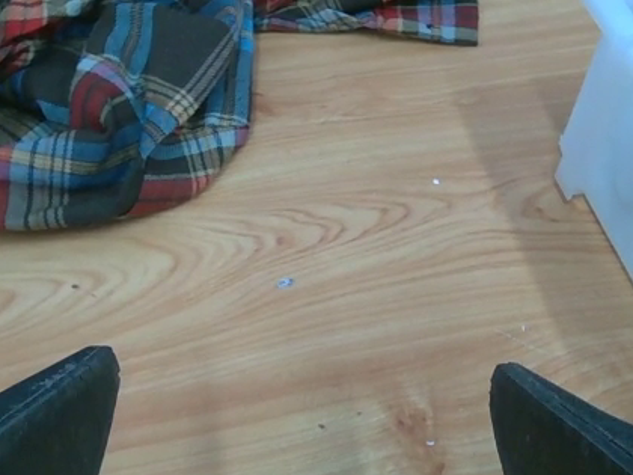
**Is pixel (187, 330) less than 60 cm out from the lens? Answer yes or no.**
yes

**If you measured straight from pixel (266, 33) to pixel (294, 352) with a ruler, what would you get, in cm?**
19.0

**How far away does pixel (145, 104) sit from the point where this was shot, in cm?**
28.1

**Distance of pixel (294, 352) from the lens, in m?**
0.243

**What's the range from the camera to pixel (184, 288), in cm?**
26.2

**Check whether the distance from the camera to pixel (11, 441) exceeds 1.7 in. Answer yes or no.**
yes

